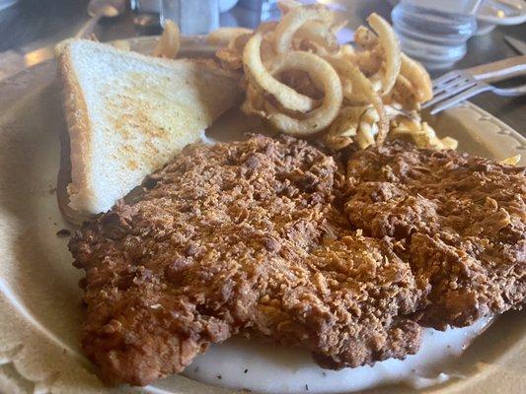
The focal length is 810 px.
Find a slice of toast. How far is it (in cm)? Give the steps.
Position in the image: (131, 116)
Edge pixels: (62, 169), (212, 61)
Apparent size = sqrt((212 - 62)^2 + (169 - 61)^2) = 185 px
True size: about 9.5 cm
Depth = focal length * true size / apparent size = 810 * 9.5 / 185 = 41.6 cm
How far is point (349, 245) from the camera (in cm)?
34.3
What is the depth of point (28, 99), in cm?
42.9
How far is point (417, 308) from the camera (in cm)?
33.0
